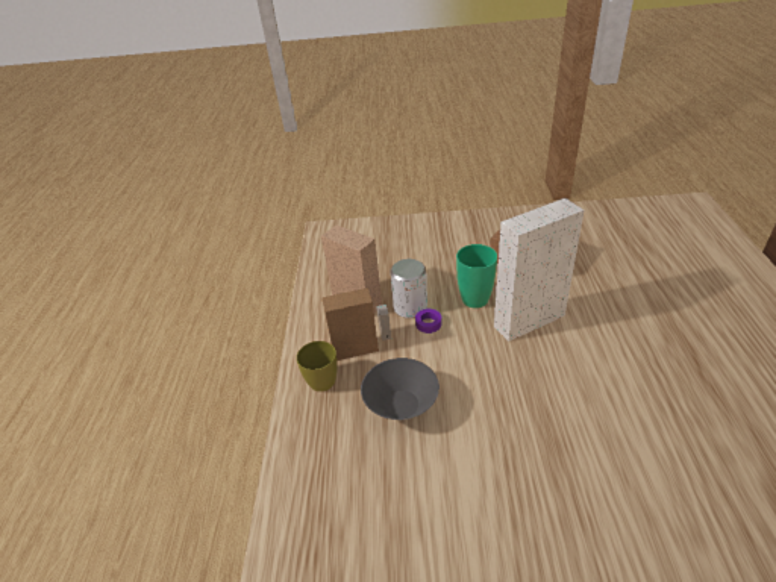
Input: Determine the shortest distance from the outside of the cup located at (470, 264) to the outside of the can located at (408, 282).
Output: 6 cm
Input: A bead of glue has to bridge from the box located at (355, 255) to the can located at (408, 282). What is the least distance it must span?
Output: 3 cm
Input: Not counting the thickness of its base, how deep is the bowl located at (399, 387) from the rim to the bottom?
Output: 5 cm
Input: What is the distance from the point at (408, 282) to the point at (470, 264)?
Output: 17 cm
